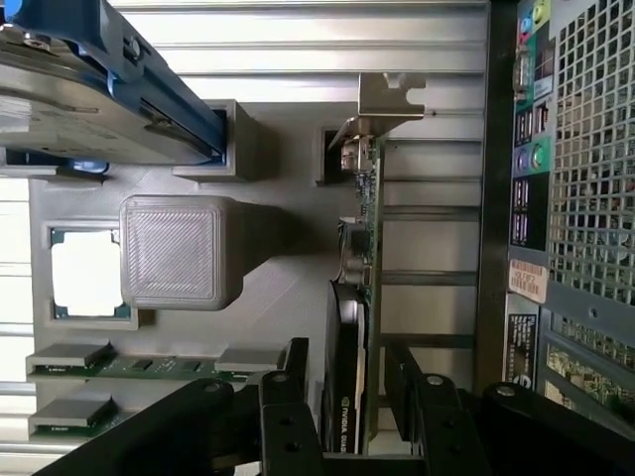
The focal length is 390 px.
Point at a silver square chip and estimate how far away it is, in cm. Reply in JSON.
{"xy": [83, 273], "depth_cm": 22.8}
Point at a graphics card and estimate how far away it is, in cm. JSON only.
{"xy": [369, 249], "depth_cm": 16.1}
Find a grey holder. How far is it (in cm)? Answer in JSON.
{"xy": [288, 249], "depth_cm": 23.6}
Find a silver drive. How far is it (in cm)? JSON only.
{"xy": [60, 90], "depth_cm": 10.8}
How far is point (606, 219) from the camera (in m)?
0.139
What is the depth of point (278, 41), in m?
0.233
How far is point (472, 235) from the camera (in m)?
0.236
